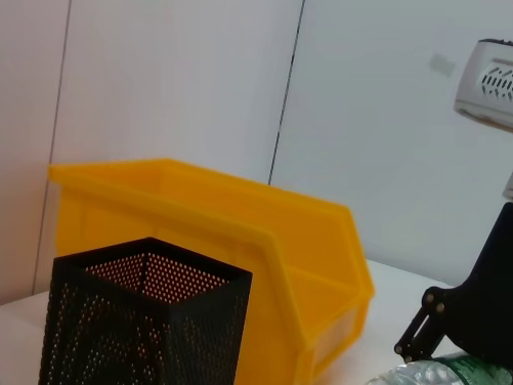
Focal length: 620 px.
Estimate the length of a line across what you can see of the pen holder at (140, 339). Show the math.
True span ≈ 9.5 cm
Opposite edges: (46, 323), (240, 345)
Span in the image = √((240 − 46)² + (345 − 323)²) = 195 px
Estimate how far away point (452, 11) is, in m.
0.76
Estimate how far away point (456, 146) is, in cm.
76.6
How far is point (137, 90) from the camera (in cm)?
58.1
